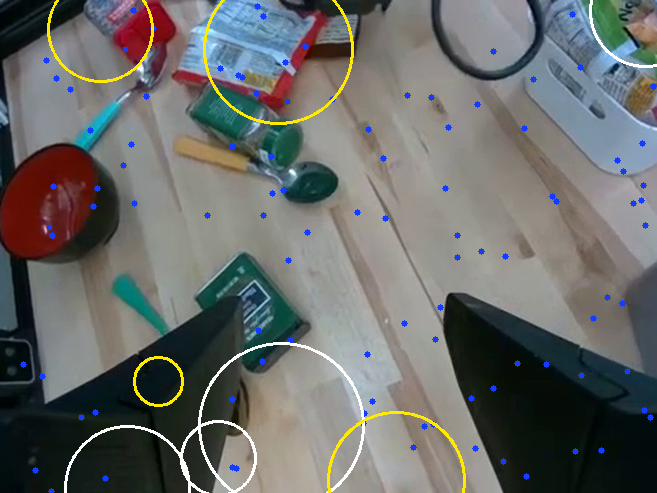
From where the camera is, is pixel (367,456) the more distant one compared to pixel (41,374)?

nope

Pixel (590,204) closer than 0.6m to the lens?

yep

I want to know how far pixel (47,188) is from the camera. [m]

The distance between the camera and pixel (47,188) comes out to 0.421m.

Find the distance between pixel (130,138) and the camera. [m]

By my estimate, pixel (130,138) is 0.475m from the camera.

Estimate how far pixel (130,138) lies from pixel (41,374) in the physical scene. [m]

The direct distance between pixel (41,374) and pixel (130,138) works out to 0.255m.

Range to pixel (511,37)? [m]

Pixel (511,37) sits 0.402m from the camera.

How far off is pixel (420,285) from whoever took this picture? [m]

The image puts pixel (420,285) at a depth of 0.358m.

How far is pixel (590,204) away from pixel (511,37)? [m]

In the real scene, pixel (590,204) and pixel (511,37) are separated by 0.169m, point to point.

